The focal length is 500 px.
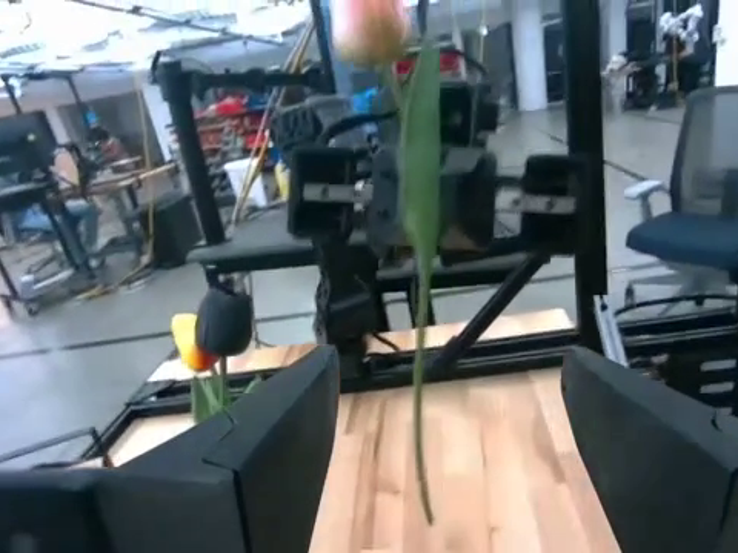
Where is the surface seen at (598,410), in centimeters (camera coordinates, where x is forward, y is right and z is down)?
(8.6, 4.1, 2.4)

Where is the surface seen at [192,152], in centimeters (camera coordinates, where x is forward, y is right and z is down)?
(104.5, -35.7, -25.2)

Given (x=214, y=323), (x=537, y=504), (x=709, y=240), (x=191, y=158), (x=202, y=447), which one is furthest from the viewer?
(x=709, y=240)

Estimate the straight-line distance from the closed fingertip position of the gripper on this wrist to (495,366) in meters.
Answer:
0.684

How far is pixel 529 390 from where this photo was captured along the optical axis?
0.708 m

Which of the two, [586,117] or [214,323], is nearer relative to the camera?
[214,323]

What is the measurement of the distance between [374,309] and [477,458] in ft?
0.835

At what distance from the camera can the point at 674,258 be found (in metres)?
2.179

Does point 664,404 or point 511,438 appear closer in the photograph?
point 664,404

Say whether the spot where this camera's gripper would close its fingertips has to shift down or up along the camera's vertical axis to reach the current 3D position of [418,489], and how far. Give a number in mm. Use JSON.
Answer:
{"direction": "down", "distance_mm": 234}

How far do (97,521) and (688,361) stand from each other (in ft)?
2.716

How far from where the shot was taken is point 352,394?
31.26 inches

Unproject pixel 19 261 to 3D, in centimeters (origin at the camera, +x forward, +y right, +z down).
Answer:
(439.8, -293.8, -12.2)

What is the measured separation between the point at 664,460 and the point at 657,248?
2.562 meters

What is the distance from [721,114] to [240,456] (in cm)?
284.4

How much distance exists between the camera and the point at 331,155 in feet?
1.072

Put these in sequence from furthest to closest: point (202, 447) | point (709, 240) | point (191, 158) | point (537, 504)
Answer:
point (709, 240)
point (191, 158)
point (537, 504)
point (202, 447)

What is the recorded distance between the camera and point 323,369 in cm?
9.2

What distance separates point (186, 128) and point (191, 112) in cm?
3.6

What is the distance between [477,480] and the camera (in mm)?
582

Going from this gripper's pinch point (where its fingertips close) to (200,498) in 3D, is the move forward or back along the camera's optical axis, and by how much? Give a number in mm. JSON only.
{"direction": "back", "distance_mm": 57}

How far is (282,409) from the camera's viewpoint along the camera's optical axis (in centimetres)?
7.6

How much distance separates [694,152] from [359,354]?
2.407m

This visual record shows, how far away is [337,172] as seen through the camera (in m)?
0.329

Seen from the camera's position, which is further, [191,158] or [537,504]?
[191,158]

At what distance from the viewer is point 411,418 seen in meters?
0.709

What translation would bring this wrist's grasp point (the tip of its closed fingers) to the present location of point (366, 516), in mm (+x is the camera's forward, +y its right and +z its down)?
(456, -21, 254)
